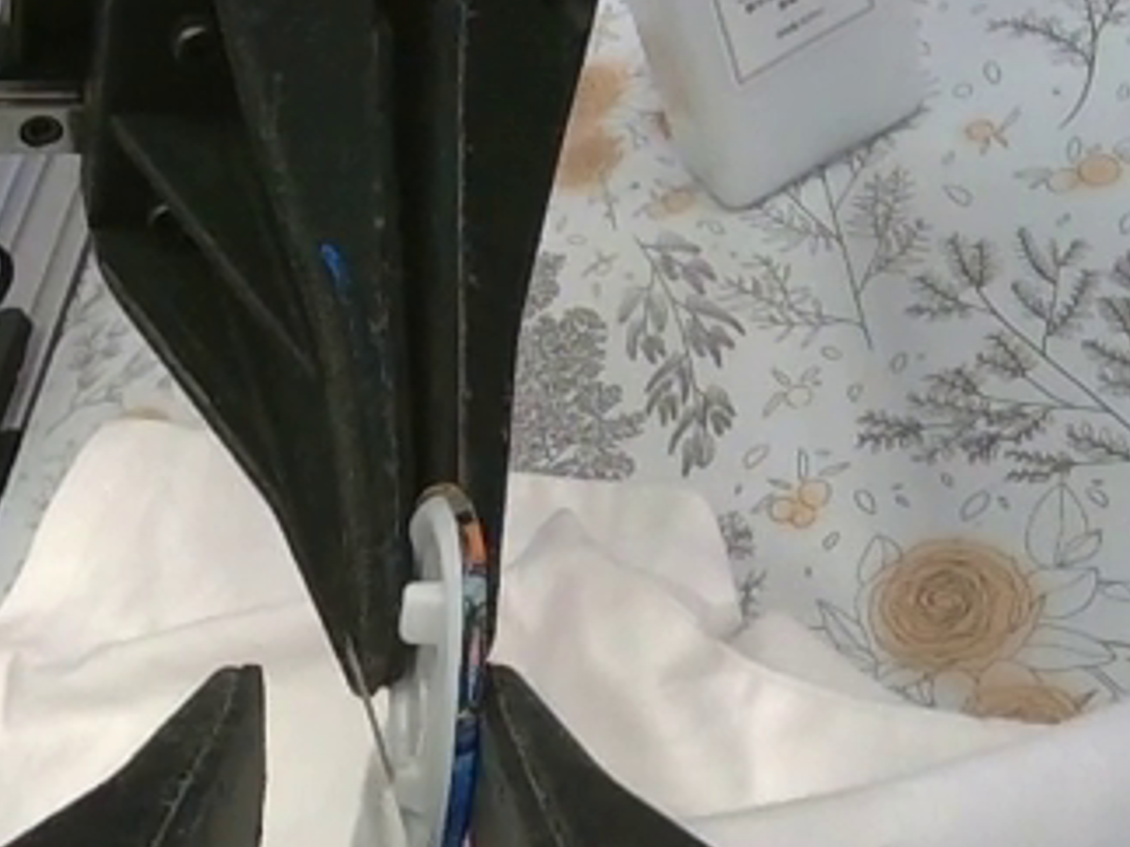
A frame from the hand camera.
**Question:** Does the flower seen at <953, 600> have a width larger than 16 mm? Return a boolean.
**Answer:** true

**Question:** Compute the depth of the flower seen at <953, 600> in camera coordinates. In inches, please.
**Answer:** 13.5 in

